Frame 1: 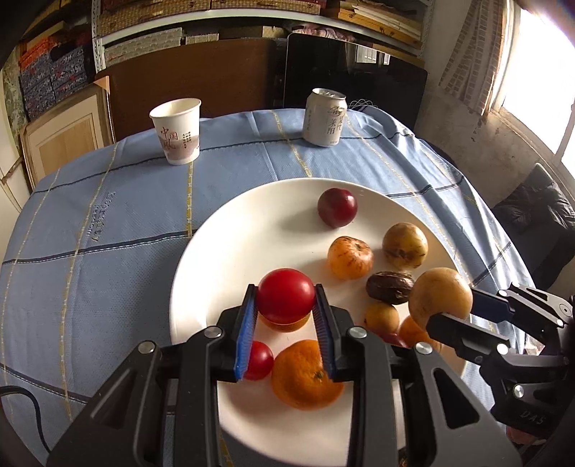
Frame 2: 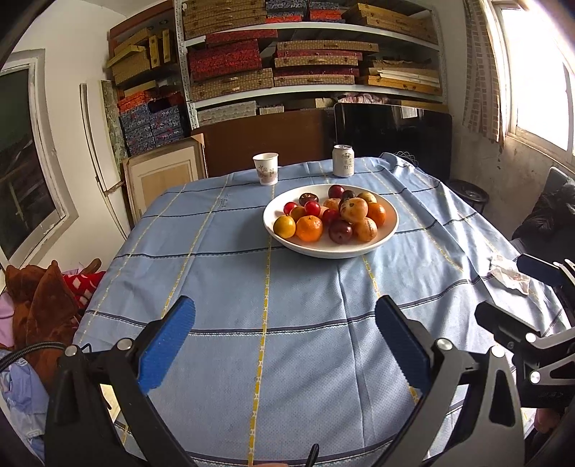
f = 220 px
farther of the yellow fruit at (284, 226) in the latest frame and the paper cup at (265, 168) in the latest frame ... the paper cup
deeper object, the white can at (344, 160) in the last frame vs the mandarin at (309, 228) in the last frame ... the white can
